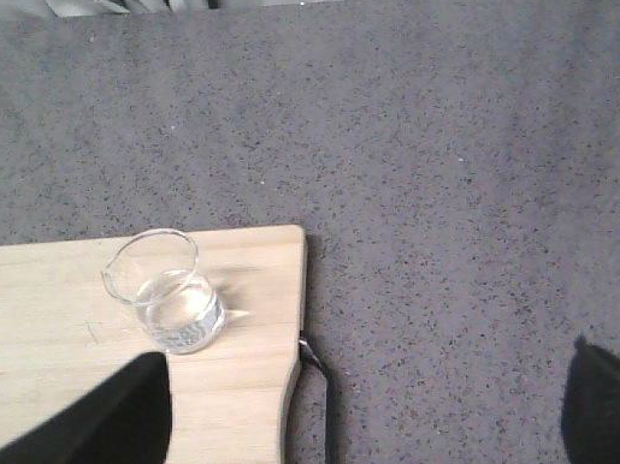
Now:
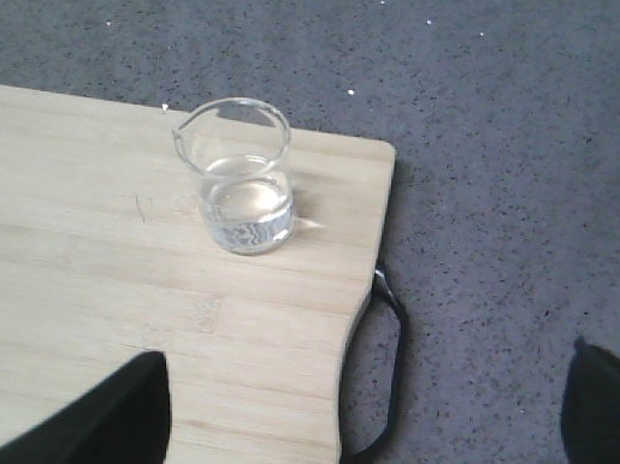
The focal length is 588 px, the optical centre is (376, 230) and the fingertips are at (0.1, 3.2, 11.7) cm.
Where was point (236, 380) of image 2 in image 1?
out of view
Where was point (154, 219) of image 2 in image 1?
[106, 340]
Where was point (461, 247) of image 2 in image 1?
[373, 300]
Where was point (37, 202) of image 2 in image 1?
[5, 348]
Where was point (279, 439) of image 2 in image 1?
out of view
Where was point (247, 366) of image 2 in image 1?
[201, 450]
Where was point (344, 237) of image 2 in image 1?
[269, 318]
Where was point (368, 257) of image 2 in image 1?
[292, 331]
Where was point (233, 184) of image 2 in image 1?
[162, 302]
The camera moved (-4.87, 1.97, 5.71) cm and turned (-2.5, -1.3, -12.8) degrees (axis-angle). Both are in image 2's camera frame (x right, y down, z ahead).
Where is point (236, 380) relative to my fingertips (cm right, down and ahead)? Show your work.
In image 1: out of view, so can't triangulate
Estimated depth ≈ 25.0 cm
Right of the camera = (x - centre x) · depth / focal length = (236 - 376) · 25.0 / 588 = -6.0 cm
Down from the camera = (y - centre y) · depth / focal length = (380 - 230) · 25.0 / 588 = 6.4 cm
From the fingertips = (right, down, depth) - fingertips = (-6.0, 6.4, 25.0) - (0.1, 3.2, 11.7) = (-6.1, 3.2, 13.3) cm
Would closing now pinch that exact spot? no
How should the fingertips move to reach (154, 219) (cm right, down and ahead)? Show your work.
In image 1: (106, 340)
Lens distortion: small
Without the rotation = (106, 340) rotated by (2.5, 1.3, 12.8) degrees = (109, 253)
Shift in x = 109 - 154 = -45 px
Pixels from centre = 109 - 376 = -267 px
Depth = (focal length · move right - pixels from centre · move ahead) / shift = (588 · (-4.87) - (-267) · 5.71) / (-45) = (-2863.56 - (-1524.57)) / (-45) = -1338.99 / (-45) = 29.8 cm
Right of the camera ≈ -11.1 cm
Down from the camera ≈ -0.5 cm
From the fingertips = (right, down, depth) - fingertips = (-11.1, -0.5, 29.8) - (0.1, 3.2, 11.7) = (-11.2, -3.7, 18.1) cm
Would closing now pinch that exact spot? no
